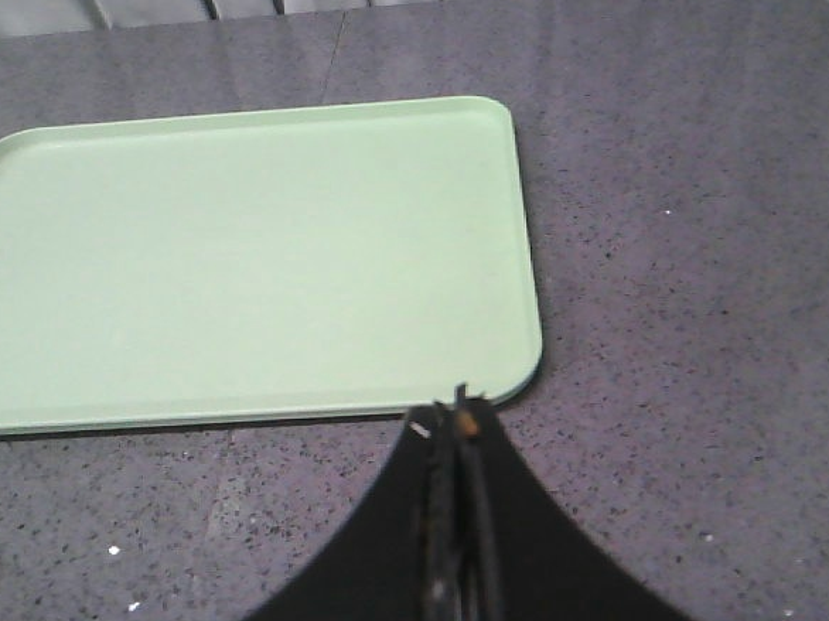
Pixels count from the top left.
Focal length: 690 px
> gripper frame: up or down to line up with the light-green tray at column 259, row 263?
Down.
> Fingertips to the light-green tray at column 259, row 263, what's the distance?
30.2 cm.
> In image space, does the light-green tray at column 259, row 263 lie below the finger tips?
No.
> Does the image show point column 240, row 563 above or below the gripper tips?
Below.
